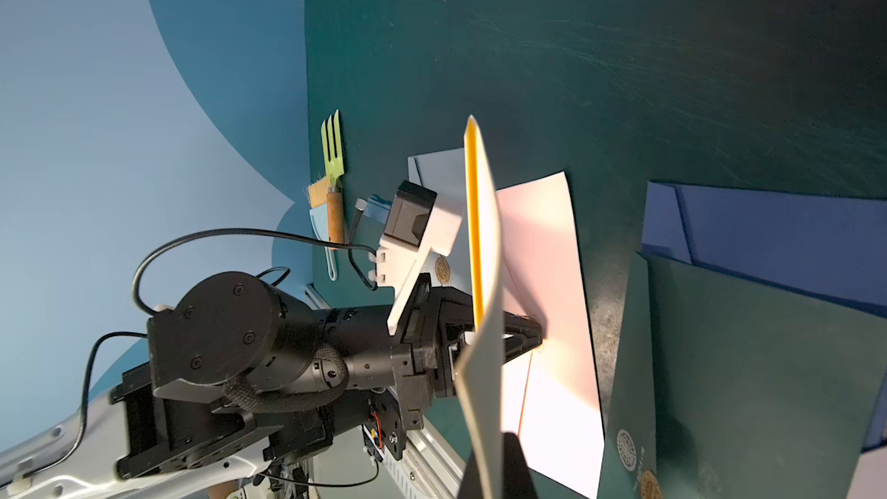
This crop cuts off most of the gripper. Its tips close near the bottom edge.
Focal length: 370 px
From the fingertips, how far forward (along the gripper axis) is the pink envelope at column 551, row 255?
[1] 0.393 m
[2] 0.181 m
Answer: 2
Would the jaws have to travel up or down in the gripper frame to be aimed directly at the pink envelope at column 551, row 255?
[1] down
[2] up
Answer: 1
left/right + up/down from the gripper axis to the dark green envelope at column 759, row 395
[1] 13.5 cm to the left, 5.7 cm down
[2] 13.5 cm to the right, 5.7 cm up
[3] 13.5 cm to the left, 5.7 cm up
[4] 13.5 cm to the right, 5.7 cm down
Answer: 4
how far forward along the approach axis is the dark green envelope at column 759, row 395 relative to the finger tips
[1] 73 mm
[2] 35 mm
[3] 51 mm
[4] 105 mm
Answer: 1
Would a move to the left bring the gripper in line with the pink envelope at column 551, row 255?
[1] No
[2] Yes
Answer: 1
